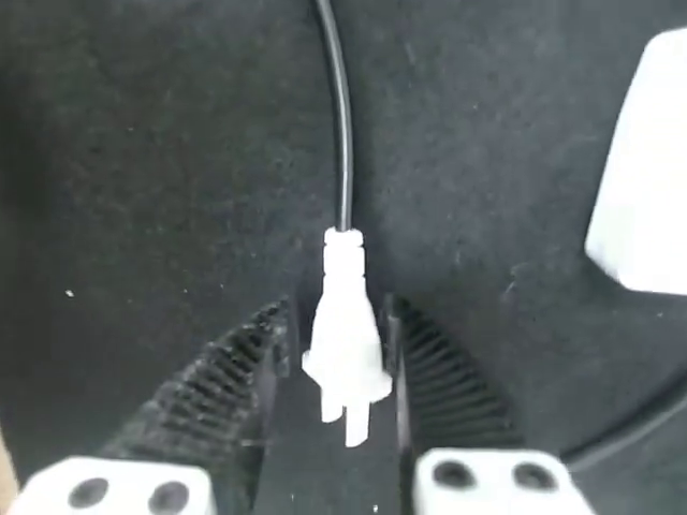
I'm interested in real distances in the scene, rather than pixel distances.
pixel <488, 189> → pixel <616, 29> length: 40 mm
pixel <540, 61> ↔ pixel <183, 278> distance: 97 mm
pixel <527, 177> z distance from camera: 111 mm
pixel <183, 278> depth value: 126 mm
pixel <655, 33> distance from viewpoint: 99 mm
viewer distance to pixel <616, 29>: 99 mm
